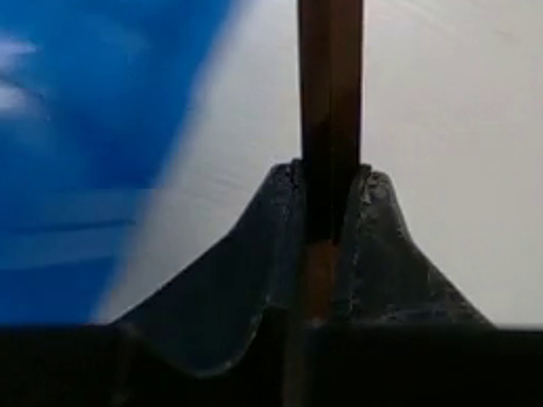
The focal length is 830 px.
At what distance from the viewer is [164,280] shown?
34.8 centimetres

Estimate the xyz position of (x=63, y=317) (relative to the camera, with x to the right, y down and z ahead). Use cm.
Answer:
(-8.1, 4.4, 34.6)

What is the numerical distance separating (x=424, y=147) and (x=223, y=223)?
90 mm

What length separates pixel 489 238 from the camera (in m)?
0.364

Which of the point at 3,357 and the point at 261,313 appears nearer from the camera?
the point at 3,357

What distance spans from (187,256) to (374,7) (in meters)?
0.127

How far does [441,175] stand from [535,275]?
0.225ft

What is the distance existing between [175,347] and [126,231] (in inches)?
10.61

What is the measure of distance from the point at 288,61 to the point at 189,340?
26.2 centimetres

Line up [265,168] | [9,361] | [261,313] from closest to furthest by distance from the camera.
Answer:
[9,361] < [261,313] < [265,168]

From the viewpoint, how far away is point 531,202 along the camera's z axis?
0.362 meters

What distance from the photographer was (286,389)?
0.306 ft

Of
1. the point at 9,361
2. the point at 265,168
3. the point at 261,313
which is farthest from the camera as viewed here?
the point at 265,168

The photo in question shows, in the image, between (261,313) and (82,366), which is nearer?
(82,366)

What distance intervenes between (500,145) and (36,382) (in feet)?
1.106

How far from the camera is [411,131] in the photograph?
34.5 cm

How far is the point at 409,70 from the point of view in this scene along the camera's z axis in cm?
33.8

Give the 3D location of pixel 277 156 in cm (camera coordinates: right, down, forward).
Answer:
(0.3, -2.0, 34.0)

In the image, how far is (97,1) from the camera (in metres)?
0.313

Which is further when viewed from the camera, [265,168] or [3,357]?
[265,168]

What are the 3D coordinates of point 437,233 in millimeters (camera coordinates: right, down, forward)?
(73, 13, 360)

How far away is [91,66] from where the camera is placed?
1.048 feet

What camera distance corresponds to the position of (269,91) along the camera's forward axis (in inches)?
13.09
